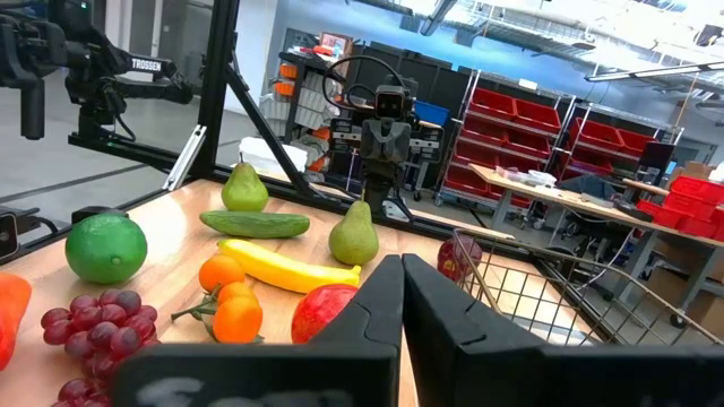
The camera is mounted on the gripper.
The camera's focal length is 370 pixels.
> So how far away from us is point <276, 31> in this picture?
533.1 cm
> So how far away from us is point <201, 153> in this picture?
73.8 cm
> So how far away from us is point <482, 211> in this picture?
474.3 cm
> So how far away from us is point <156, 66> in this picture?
85.8 cm
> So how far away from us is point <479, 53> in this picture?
513.1 cm
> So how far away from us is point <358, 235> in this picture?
53.4 cm
